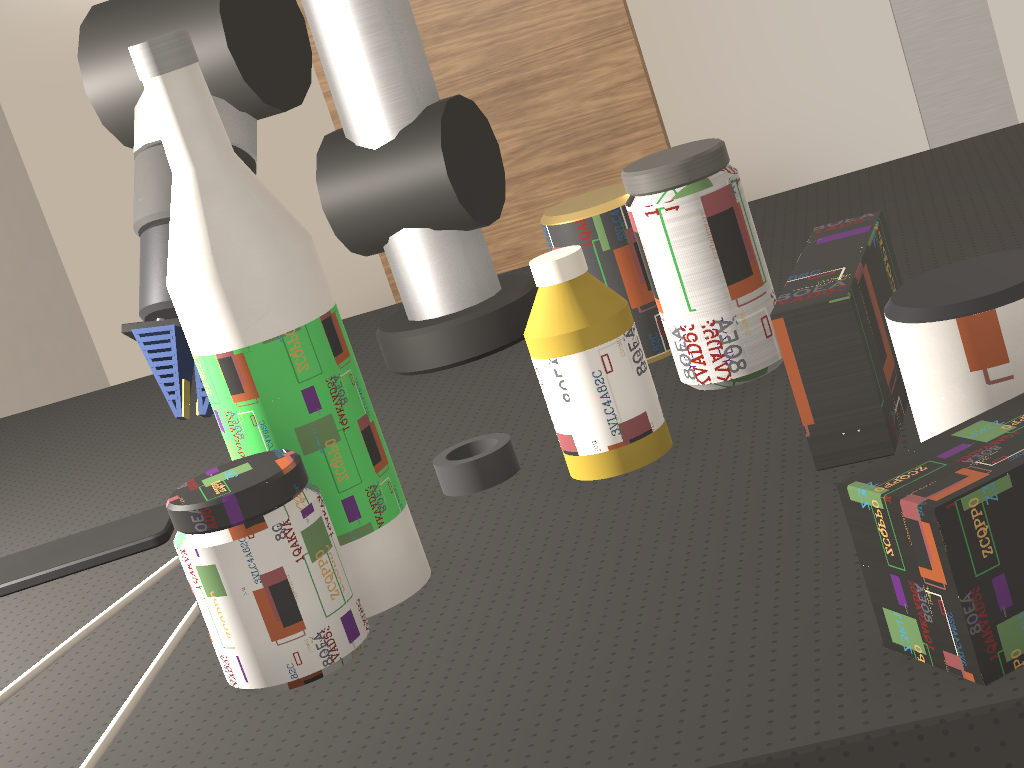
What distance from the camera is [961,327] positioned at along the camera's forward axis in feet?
2.495

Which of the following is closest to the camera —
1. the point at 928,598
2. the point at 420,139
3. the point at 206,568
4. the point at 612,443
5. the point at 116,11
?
the point at 928,598

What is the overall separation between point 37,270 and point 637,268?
198.57 inches

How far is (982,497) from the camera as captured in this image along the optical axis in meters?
0.681

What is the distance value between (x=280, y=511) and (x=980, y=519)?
345 mm

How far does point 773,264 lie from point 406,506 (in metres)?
0.519

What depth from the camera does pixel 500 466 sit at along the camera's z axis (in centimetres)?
111.9

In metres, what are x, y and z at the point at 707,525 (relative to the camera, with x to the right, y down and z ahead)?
(0.095, 0.069, 0.942)

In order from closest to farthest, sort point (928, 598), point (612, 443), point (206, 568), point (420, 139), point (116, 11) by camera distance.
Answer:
point (928, 598), point (206, 568), point (612, 443), point (116, 11), point (420, 139)

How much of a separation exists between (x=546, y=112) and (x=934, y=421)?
1702 millimetres

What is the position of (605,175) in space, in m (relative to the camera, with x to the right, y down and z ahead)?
(0.118, -0.264, 2.457)

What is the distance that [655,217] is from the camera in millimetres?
1132

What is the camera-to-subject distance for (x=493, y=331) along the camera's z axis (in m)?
1.435

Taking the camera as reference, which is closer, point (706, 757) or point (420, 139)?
point (706, 757)

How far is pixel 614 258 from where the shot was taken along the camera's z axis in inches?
49.13

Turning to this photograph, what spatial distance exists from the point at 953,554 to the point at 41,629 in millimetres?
634

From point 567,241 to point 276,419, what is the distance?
14.12 inches

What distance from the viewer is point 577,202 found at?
4.200 ft

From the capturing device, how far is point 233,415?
0.954 m

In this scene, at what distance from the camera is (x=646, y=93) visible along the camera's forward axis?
241.9 centimetres

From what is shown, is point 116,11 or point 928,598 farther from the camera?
point 116,11

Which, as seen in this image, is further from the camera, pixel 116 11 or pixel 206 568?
pixel 116 11

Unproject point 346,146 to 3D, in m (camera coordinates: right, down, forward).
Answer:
(-0.123, -0.176, 1.443)
